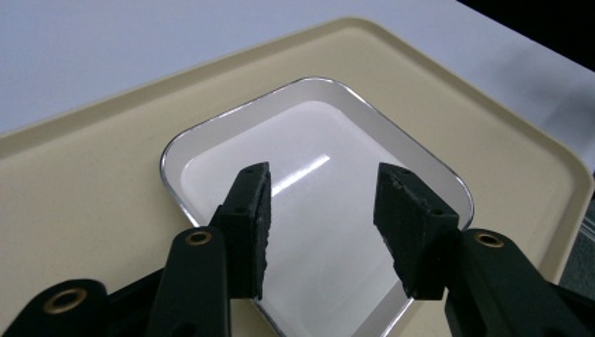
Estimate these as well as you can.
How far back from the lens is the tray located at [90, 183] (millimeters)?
I'd say 180 millimeters.
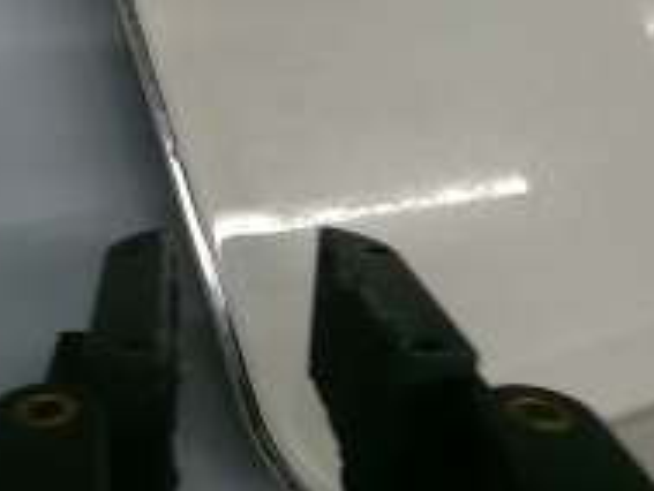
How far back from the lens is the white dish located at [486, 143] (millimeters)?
I'd say 178 millimeters.
